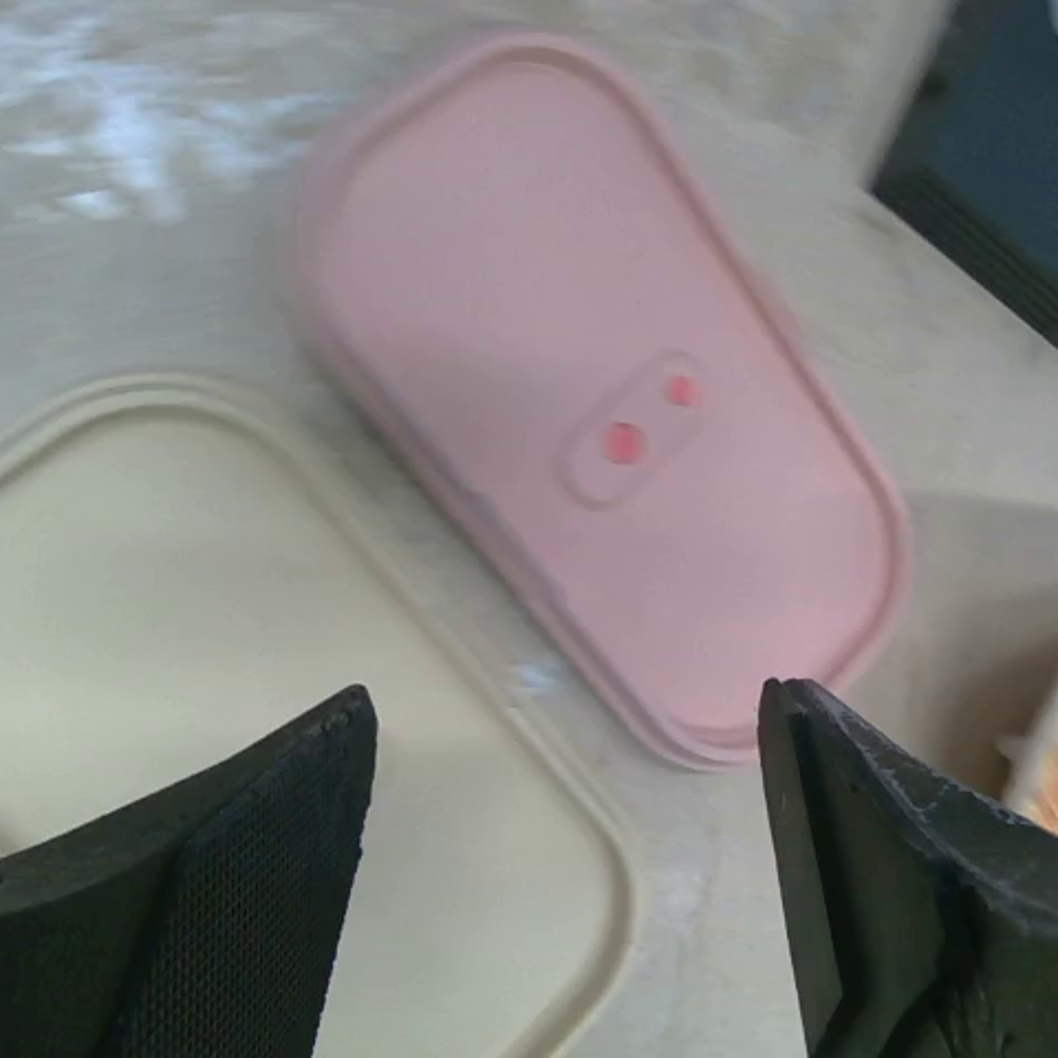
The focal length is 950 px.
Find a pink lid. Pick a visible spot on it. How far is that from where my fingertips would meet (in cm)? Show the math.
Where the fingertips would meet: pixel (582, 693), depth: about 14.8 cm
Pink lid: pixel (545, 318), depth: about 22.3 cm
Forward = object depth - fingertip depth = 22.3 - 14.8 = 7.5 cm
Right of the fingertips: about -1.3 cm
Down from the fingertips: about -7.6 cm
Straight-line distance = sqrt(forward^2 + right^2 + down^2) = sqrt(7.5^2 + (-1.3)^2 + (-7.6)^2) = 10.8 cm
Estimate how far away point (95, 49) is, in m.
0.187
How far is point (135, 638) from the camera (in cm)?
19.3
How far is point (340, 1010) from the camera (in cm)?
21.3
